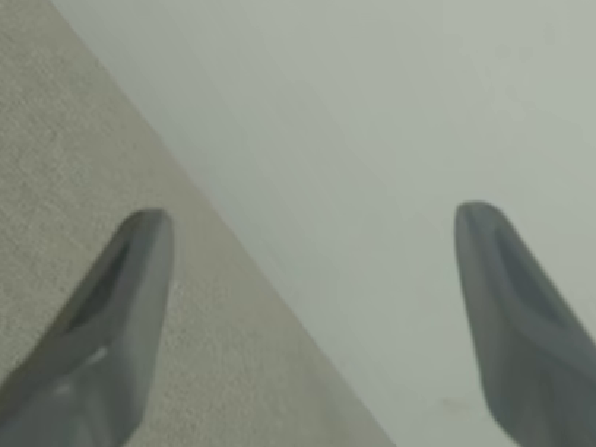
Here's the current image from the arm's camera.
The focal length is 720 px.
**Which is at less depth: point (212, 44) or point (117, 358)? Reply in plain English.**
Looks like point (117, 358).

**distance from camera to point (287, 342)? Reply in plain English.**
Approximately 50.4 cm.

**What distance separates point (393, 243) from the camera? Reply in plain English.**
Somewhere near 76.1 cm.

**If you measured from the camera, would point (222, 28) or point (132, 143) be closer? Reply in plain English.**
That's point (132, 143).

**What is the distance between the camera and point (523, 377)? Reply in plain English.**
8.0 cm.

